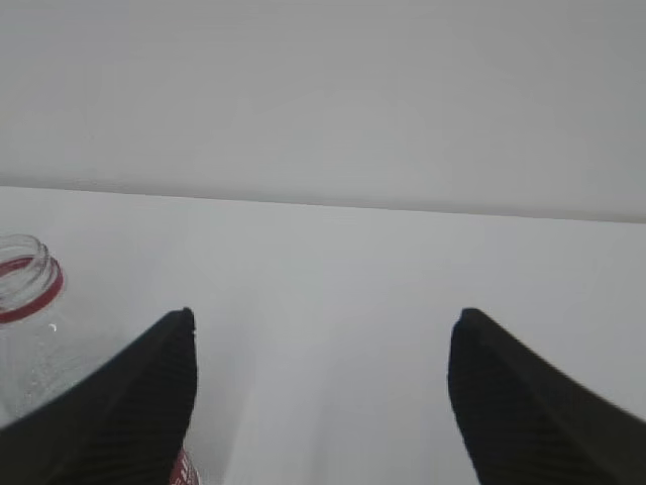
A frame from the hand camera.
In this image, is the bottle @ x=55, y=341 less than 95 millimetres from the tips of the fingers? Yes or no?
no
